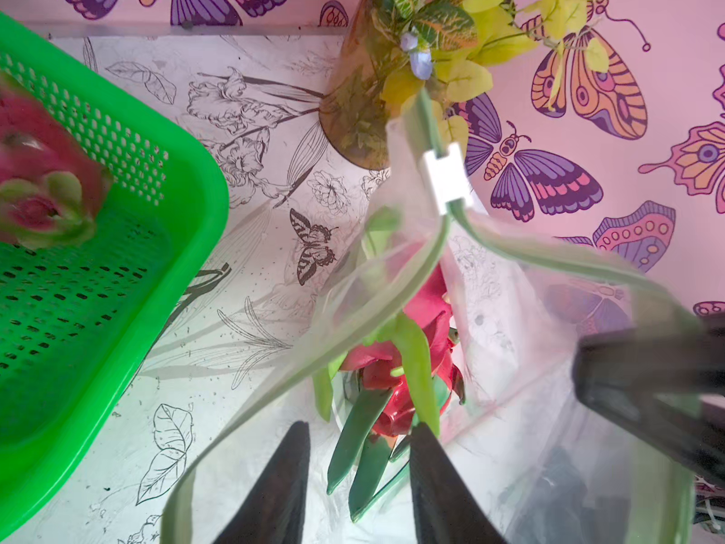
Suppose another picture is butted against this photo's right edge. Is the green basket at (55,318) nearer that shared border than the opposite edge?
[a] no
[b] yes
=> a
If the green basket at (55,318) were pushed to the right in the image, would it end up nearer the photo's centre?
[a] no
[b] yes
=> b
